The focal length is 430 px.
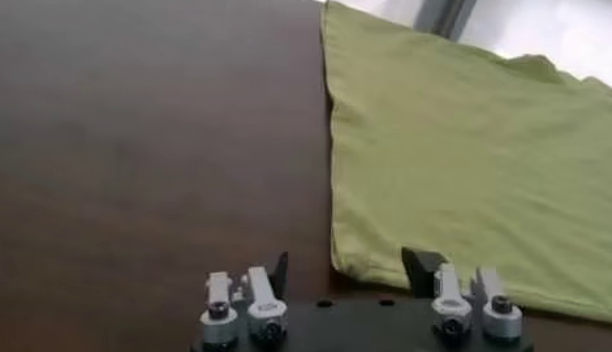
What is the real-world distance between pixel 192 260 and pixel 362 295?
98 millimetres

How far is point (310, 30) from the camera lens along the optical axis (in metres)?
0.49

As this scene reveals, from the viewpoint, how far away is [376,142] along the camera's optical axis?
0.36m

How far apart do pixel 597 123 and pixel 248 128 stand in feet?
1.43

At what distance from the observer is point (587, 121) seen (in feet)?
1.63

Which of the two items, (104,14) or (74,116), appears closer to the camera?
(74,116)

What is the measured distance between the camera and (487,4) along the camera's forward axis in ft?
2.47

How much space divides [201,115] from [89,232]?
0.13m

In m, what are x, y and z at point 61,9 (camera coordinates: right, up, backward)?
(-0.222, 0.151, -0.394)

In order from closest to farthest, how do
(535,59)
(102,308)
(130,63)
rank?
1. (102,308)
2. (130,63)
3. (535,59)

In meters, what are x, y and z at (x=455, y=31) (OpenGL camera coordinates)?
(0.281, 0.270, -0.778)

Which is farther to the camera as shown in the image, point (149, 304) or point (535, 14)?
point (535, 14)

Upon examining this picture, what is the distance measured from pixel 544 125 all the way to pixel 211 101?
360mm

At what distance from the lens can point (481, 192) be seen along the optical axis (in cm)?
34.3

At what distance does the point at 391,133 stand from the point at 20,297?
0.28 metres

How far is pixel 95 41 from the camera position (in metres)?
0.37

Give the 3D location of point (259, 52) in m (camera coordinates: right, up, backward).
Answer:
(-0.045, 0.122, -0.425)

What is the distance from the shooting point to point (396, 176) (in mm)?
331

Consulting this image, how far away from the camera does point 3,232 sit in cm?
22.5

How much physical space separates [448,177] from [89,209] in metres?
0.26

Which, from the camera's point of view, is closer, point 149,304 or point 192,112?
point 149,304

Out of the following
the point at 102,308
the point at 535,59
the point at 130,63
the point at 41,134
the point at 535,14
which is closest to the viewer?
the point at 102,308

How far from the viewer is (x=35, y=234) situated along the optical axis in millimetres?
229
